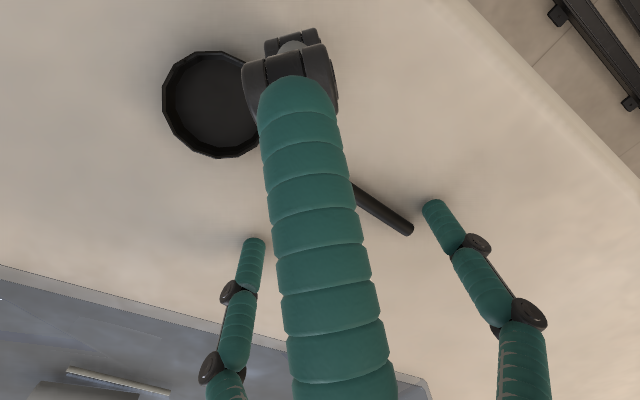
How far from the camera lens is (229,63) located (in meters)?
0.132

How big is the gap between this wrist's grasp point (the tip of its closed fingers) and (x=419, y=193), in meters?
0.059

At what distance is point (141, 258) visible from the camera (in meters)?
0.205

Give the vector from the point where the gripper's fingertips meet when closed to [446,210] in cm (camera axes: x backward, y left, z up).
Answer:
(-0.1, -7.1, -1.7)

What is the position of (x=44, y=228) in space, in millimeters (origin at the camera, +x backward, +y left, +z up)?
(-184, 177, -18)

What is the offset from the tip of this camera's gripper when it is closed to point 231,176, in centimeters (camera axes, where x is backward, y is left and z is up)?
(0.6, 5.9, 0.4)

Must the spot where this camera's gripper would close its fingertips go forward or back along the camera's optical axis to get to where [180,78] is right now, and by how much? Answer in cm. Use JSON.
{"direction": "back", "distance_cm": 4.5}

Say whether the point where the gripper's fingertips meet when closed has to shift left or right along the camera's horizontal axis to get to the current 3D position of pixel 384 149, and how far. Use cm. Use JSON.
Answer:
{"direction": "right", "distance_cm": 3.1}

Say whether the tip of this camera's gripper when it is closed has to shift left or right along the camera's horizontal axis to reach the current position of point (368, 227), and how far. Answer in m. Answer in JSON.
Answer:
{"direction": "right", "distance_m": 0.027}

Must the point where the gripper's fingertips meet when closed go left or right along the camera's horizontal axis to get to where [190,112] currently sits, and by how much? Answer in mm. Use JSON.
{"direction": "left", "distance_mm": 69}

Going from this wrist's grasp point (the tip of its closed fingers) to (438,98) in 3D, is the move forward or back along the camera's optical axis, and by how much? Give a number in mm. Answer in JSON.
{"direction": "back", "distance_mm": 26}

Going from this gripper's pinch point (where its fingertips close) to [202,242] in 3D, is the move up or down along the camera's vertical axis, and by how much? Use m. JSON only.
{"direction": "down", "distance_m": 0.040}

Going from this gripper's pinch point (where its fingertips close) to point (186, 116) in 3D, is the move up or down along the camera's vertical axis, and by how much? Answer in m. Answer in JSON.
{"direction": "up", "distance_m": 0.030}

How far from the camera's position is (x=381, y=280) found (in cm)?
23.5

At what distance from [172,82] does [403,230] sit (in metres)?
0.155

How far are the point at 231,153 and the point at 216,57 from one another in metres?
0.043

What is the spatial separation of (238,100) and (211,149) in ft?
0.092

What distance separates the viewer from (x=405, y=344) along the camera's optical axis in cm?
30.0

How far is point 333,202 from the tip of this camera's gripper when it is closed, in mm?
131

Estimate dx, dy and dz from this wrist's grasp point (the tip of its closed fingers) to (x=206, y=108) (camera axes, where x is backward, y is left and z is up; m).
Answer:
(0.038, 0.062, 0.034)
